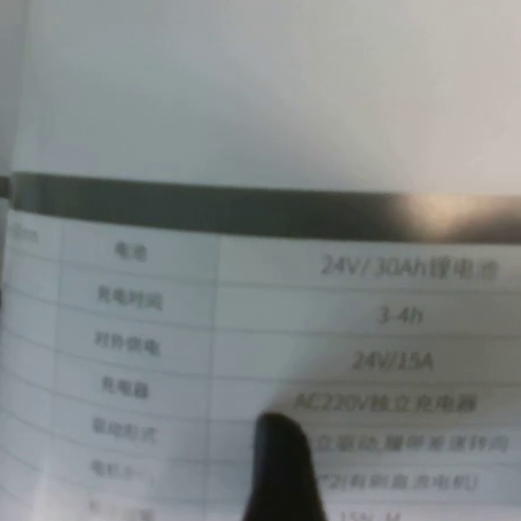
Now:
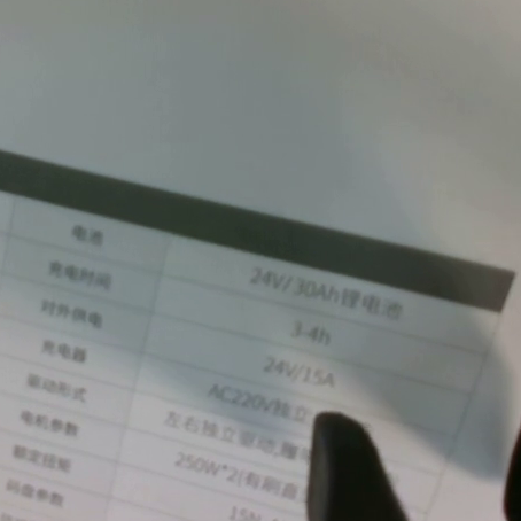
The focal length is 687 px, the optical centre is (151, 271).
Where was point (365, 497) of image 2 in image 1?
on the gripper
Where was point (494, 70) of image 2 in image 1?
out of view
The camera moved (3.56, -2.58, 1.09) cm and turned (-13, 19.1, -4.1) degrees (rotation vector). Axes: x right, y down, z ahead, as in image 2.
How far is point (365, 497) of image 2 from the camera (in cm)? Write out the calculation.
Match in image 1: it moves with the camera, so can't triangulate
Depth ≈ 8.8 cm
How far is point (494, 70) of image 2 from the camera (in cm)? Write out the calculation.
Match in image 1: out of view, so can't triangulate
Depth ≈ 10.9 cm
